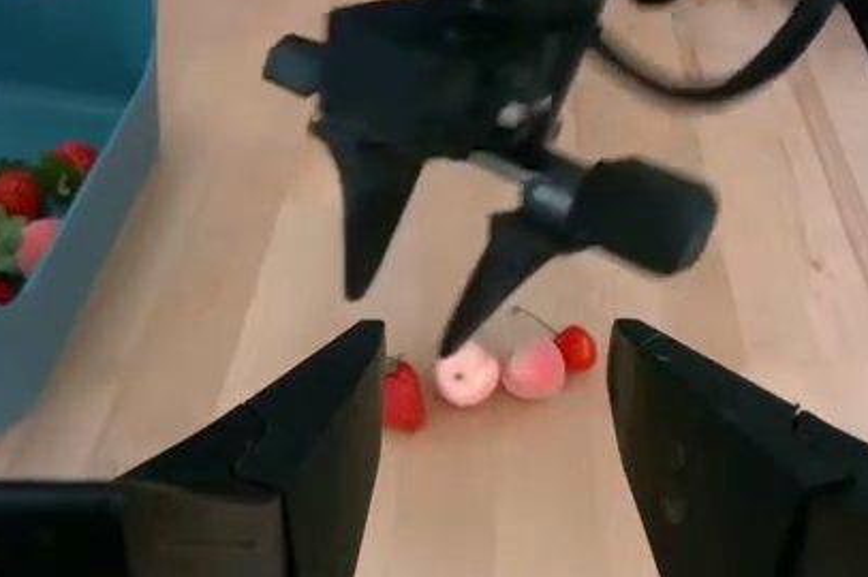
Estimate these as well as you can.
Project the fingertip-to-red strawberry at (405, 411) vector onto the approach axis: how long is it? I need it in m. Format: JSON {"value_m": 0.185}
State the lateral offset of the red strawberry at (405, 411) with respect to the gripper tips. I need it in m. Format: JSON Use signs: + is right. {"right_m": -0.026}
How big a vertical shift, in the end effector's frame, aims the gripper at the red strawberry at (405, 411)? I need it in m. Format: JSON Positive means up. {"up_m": -0.137}
